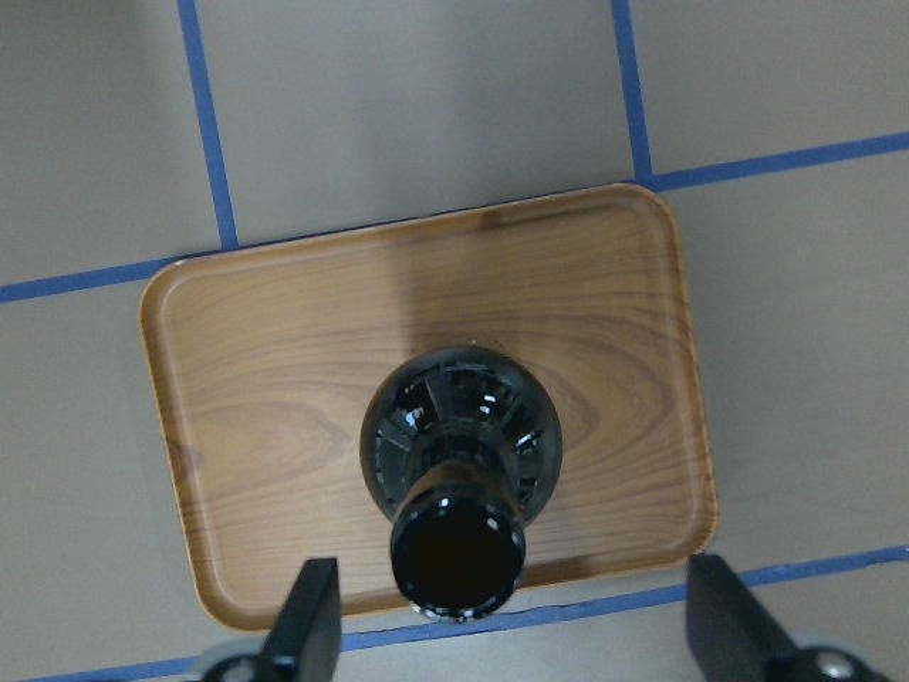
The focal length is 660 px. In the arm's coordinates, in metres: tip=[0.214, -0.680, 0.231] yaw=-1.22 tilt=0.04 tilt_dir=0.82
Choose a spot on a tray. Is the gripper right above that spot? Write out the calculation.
Tray: pixel (269, 354)
Spot straight below the gripper: (487, 413)
Error right in the picture ≈ -0.127 m
Error up in the picture ≈ 0.037 m
Picture right, in the arm's axes = (cos(yaw), sin(yaw)) = (cos(-1.22), sin(-1.22)) = (0.344, -0.939)
Picture up, in the arm's axes = (-sin(yaw), cos(yaw)) = (0.939, 0.344)
Move = error right × picture right + error up × picture up = -0.127 × (0.344, -0.939) + 0.037 × (0.939, 0.344) = (-0.009, 0.132) m
Target = tip + move = (0.214, -0.680) + (-0.009, 0.132) = (0.205, -0.548) m
Distance to move = √((-0.009)² + 0.132²) = 0.132 m
Lined up (within 0.02 m)? 0.132 ≥ 0.02, so no
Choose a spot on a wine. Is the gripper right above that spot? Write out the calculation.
Wine: pixel (463, 434)
Spot straight below the gripper: (487, 413)
Error right in the picture ≈ -0.011 m
Error up in the picture ≈ 0.028 m (measured in the arm's xy plane; from this camera angle, the point appears below the landing spot)
Picture right, in the arm's axes = (cos(yaw), sin(yaw)) = (cos(-1.22), sin(-1.22)) = (0.344, -0.939)
Picture up, in the arm's axes = (-sin(yaw), cos(yaw)) = (0.939, 0.344)
Move = error right × picture right + error up × picture up = -0.011 × (0.344, -0.939) + 0.028 × (0.939, 0.344) = (0.023, 0.020) m
Target = tip + move = (0.214, -0.680) + (0.023, 0.020) = (0.237, -0.660) m
Distance to move = √(0.023² + 0.020²) = 0.030 m
Lined up (within 0.02 m)? 0.030 ≥ 0.02, so no
